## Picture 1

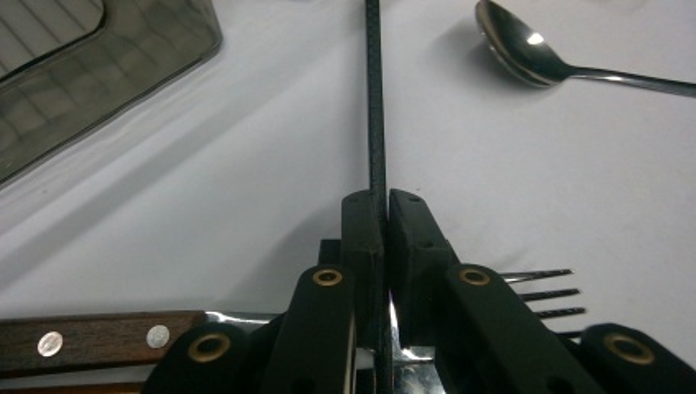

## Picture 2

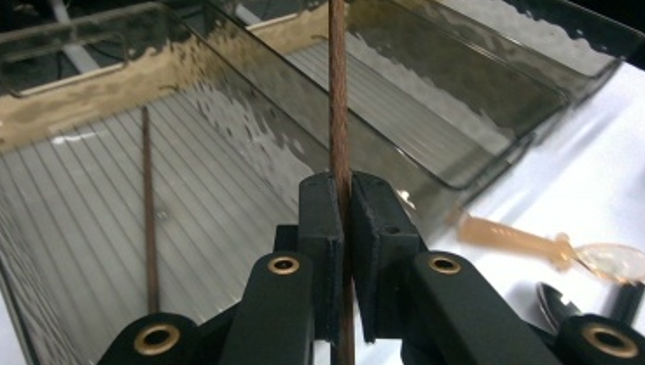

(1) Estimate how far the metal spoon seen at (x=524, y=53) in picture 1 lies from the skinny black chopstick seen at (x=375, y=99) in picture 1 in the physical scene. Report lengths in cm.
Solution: Approximately 6.2 centimetres.
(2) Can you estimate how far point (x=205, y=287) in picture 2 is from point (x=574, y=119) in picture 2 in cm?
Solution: I get 39.7 centimetres.
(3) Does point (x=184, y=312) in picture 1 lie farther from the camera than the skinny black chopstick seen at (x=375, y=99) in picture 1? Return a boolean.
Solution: False
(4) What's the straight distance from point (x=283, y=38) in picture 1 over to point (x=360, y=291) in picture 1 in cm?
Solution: That's roughly 11.9 centimetres.
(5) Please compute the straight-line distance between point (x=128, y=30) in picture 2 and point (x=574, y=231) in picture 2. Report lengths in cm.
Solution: They're about 37.7 centimetres apart.
